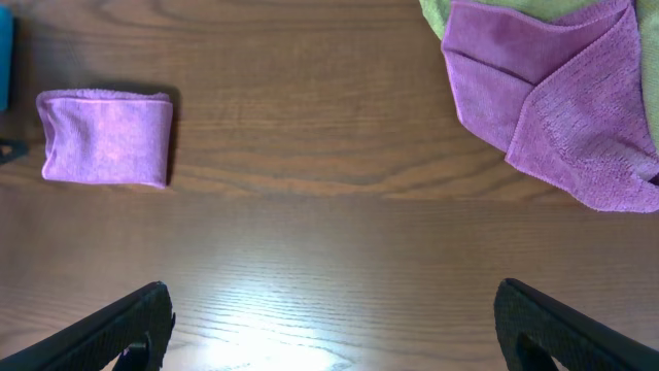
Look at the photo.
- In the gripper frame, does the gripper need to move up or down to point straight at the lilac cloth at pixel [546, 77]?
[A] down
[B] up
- B
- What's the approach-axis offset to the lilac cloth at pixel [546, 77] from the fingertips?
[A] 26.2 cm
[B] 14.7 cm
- A
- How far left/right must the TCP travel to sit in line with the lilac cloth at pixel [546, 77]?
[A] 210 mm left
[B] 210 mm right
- B
